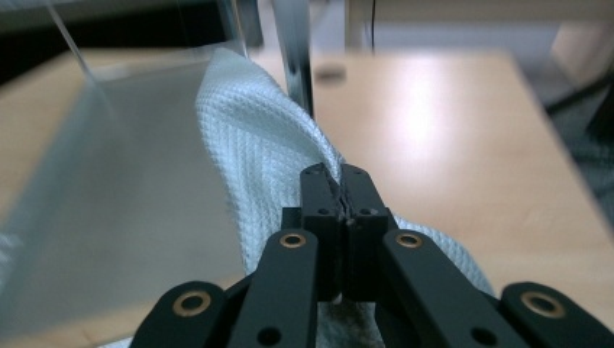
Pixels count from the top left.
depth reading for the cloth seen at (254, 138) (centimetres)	12
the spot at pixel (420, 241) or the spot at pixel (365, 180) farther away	spot at pixel (365, 180)
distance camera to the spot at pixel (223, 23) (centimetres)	158
